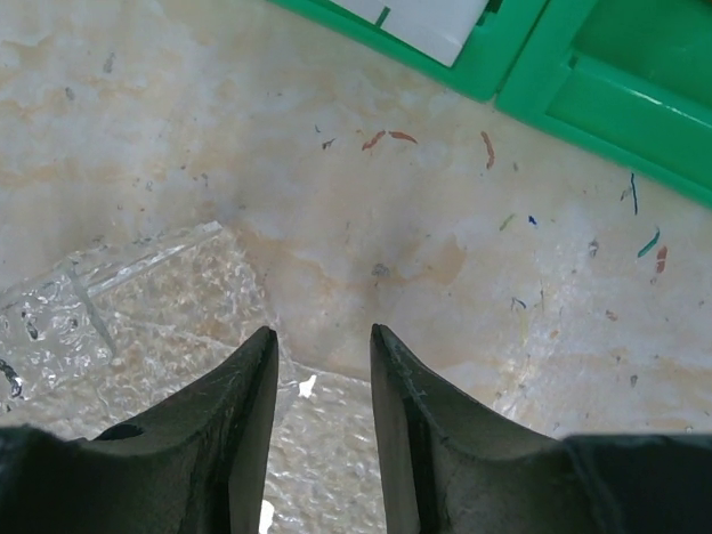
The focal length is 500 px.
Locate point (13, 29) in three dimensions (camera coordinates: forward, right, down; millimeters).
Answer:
(224, -162, -112)

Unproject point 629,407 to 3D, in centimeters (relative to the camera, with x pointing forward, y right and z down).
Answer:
(20.4, 11.1, 5.7)

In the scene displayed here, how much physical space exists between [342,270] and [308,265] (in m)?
0.02

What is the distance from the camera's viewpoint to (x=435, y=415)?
3.25 inches

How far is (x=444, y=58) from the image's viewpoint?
148 millimetres

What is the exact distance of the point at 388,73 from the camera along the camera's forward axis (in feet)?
0.65

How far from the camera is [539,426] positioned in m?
0.21

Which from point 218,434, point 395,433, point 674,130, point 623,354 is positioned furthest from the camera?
point 623,354

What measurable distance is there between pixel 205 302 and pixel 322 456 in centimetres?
9.0

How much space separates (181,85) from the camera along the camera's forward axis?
0.21 m

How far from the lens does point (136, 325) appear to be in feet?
0.72

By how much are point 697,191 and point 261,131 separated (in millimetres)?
161

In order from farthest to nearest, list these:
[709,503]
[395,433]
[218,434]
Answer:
[395,433]
[218,434]
[709,503]

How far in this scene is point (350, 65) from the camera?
20.1 centimetres

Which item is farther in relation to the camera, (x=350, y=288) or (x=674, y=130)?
(x=350, y=288)

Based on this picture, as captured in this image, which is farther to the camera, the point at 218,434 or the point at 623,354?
the point at 623,354

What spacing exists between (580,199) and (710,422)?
0.10 m

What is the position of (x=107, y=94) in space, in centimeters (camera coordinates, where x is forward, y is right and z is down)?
(22.1, -11.4, -7.9)

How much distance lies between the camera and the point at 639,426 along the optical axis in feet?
0.67

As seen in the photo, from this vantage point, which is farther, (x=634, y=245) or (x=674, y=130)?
(x=634, y=245)

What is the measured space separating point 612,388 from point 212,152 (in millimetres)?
196

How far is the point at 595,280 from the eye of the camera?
0.651 feet
